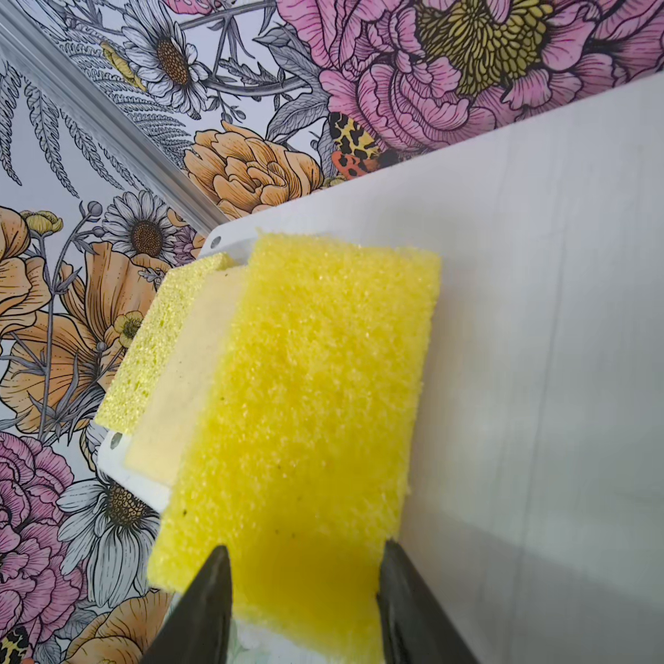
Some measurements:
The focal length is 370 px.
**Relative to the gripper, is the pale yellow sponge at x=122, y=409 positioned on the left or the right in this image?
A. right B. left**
B

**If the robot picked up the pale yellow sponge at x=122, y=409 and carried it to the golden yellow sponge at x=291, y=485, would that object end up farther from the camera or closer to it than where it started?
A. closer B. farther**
A

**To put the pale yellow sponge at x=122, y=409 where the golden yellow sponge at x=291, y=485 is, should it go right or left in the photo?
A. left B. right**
B

